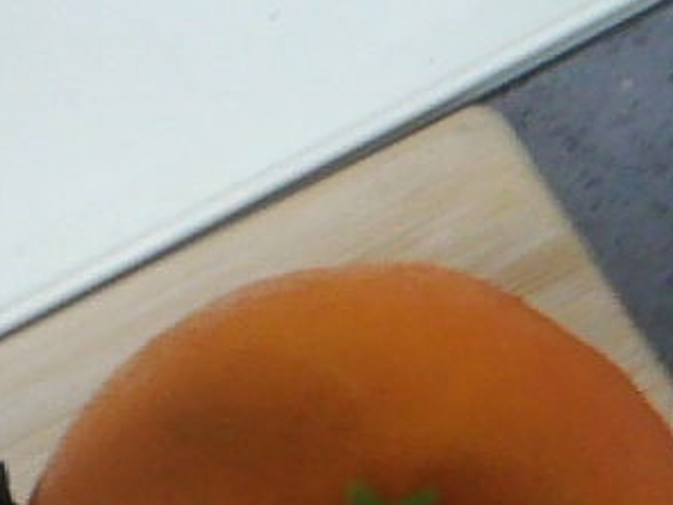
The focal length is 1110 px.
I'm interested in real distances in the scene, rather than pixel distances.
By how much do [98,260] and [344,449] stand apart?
0.325 ft

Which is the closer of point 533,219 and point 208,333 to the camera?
point 208,333

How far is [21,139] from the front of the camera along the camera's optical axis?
20.2 cm

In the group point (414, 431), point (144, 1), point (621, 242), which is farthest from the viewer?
point (144, 1)

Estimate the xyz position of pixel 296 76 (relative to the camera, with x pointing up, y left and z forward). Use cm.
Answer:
(3.2, 0.7, 20.3)

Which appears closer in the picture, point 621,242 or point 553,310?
point 553,310

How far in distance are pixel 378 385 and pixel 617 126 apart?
0.123 metres

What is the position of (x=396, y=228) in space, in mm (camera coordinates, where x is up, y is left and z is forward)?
(4, -10, 176)

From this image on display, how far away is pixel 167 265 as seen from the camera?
176 millimetres

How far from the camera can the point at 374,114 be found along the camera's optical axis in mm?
191

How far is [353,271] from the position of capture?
0.352 ft

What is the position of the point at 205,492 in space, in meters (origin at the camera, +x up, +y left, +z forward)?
(-0.019, 0.010, 0.088)

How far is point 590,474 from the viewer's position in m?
0.088

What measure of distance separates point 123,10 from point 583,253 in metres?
0.098

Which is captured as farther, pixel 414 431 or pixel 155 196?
pixel 155 196

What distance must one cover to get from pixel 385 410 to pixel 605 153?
12.1 centimetres

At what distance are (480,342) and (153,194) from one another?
0.356ft

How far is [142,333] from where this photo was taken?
0.565ft

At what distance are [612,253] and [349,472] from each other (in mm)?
115

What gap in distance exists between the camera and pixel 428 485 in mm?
85

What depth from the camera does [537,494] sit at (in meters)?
0.085

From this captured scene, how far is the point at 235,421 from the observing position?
0.091m

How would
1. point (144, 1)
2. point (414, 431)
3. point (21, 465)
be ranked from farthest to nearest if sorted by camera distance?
point (144, 1) → point (21, 465) → point (414, 431)
